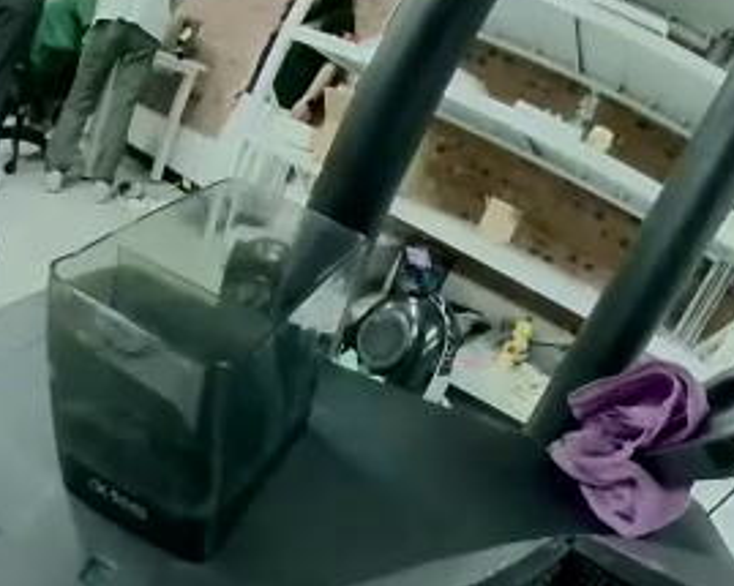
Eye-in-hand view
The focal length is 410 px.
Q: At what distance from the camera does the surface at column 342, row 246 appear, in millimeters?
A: around 179 mm
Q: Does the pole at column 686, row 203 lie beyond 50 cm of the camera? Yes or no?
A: no
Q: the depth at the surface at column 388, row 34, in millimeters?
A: around 248 mm
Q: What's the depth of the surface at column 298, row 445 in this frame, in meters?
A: around 0.208 m
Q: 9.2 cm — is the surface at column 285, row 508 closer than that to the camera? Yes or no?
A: no
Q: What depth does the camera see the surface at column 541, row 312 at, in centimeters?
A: around 181.3 cm
